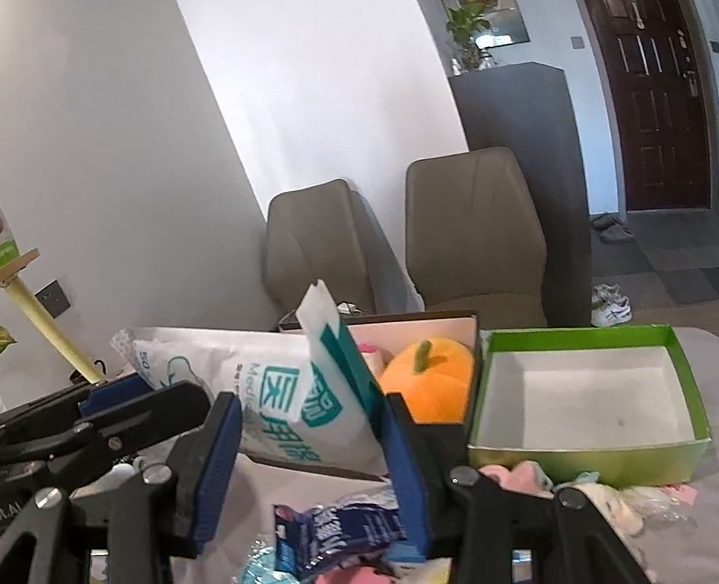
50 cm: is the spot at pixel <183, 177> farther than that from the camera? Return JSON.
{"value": true}
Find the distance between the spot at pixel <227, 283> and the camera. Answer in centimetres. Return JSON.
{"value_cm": 134}
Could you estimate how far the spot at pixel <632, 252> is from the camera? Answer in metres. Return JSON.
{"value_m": 1.89}
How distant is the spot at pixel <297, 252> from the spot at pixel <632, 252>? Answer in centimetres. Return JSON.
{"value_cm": 200}
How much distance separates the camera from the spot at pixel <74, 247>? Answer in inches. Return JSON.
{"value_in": 31}
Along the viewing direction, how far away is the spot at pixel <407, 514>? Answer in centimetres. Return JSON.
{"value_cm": 8}
